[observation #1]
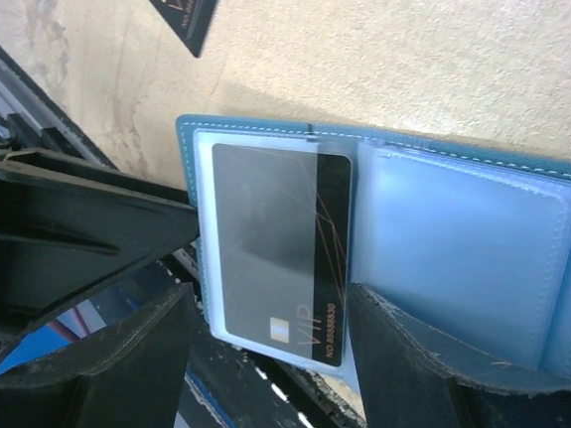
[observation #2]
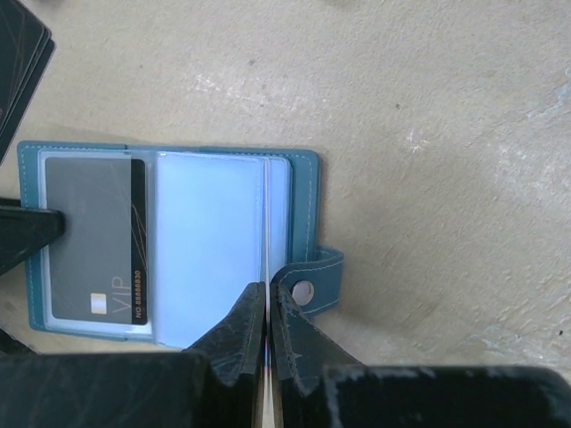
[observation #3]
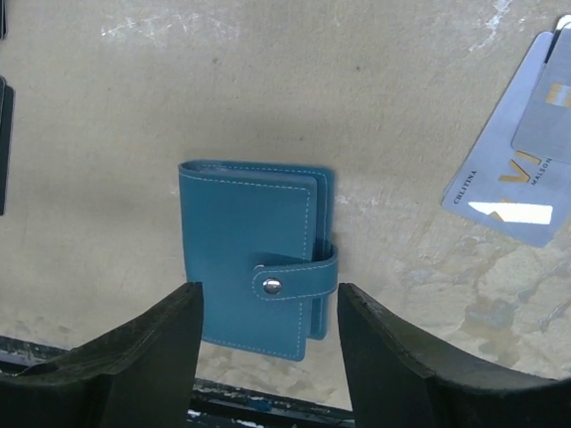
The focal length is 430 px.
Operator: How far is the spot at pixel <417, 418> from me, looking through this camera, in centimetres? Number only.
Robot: 6.3
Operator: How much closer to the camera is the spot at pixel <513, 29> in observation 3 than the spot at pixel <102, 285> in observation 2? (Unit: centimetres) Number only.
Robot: 3.8
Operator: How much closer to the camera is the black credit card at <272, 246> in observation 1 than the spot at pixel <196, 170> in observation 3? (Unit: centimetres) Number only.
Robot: 5.4
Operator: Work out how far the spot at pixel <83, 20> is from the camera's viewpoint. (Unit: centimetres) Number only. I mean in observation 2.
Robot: 22.5
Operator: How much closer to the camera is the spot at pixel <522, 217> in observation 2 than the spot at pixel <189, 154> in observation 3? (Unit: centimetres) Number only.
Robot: 6.3
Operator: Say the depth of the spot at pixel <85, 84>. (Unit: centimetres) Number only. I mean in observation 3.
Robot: 22.5
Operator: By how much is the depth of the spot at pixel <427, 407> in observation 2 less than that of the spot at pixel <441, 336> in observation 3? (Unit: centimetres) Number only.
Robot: 21.1
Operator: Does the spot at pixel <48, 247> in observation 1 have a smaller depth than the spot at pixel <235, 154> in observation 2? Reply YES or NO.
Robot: YES
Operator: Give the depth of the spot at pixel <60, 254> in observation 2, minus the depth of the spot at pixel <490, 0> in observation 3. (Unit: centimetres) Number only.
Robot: 4.3
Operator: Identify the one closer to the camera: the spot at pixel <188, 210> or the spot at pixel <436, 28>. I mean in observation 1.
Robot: spot at pixel <436, 28>
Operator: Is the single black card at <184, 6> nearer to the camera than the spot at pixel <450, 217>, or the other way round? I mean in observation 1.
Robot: spot at pixel <450, 217>
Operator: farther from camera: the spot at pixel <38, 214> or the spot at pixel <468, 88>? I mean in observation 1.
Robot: spot at pixel <38, 214>
